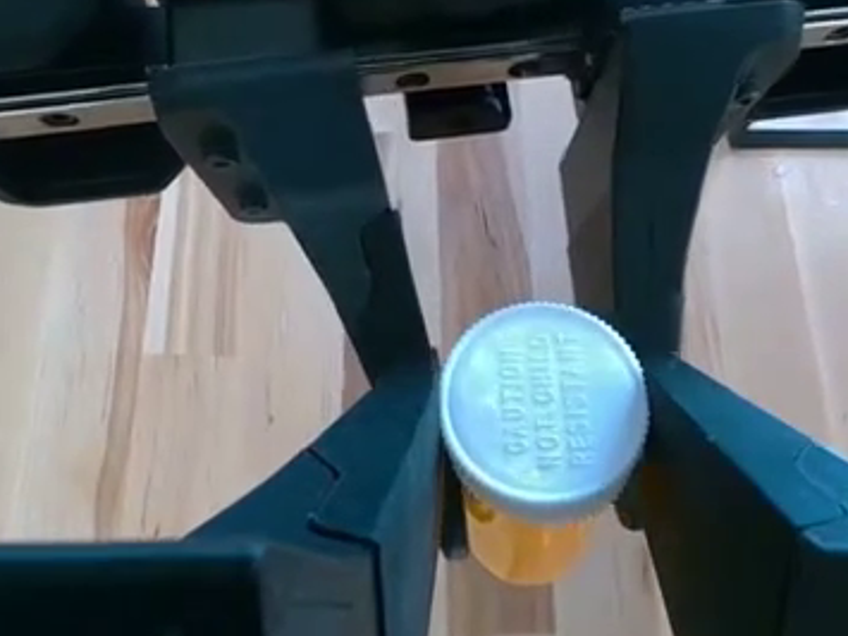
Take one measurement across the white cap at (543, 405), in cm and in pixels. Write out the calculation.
Physical size ≈ 2.6 cm
Edge pixels: (543, 304), (543, 520)
Apparent size = 520 - 304 = 216 px
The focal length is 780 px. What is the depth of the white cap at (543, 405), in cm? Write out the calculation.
Depth = focal length * physical size / apparent size = 780 * 2.6 / 216 = 9.4 cm
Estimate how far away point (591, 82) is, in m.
0.137
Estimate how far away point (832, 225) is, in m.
0.390
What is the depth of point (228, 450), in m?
0.324
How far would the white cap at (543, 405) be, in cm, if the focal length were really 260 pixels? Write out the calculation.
Depth = focal length * physical size / apparent size = 260 * 2.6 / 216 = 3.1 cm
